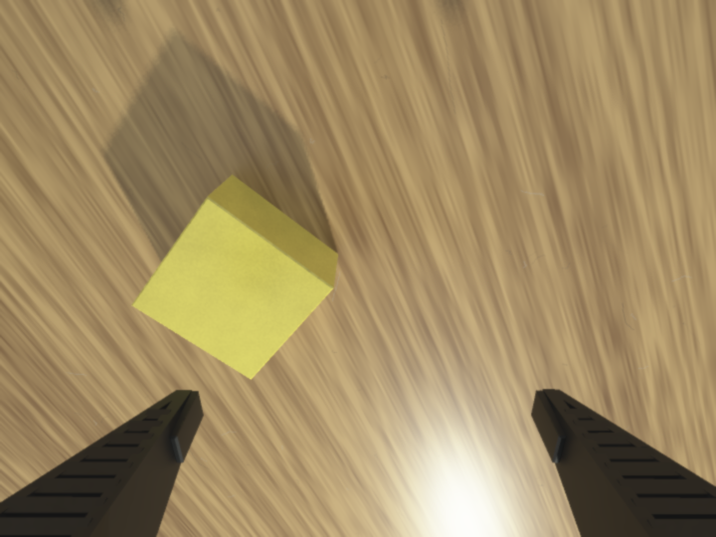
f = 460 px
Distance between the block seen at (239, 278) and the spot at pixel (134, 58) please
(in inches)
3.0 in
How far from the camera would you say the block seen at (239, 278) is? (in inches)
5.7 in
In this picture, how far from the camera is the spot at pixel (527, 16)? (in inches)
5.4 in
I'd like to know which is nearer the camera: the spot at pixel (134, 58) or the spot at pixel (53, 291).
the spot at pixel (134, 58)
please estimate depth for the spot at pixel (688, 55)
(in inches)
5.6 in
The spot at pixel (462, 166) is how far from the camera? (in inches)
6.2 in
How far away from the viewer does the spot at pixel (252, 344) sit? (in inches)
6.1 in
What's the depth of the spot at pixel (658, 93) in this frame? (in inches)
5.8 in
